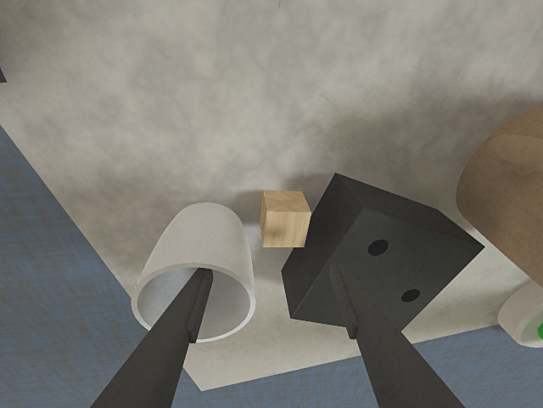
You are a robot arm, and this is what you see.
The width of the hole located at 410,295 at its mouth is 11 mm.
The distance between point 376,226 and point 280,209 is 46 mm.
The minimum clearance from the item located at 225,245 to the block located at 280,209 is 7 mm.
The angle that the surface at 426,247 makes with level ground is 0°.
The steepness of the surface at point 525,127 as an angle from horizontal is 83°.
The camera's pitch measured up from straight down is 31°.
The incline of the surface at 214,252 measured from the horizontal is 89°.
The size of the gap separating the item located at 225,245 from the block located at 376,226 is 31 mm.
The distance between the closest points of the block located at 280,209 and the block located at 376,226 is 7 mm.
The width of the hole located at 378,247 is 11 mm.
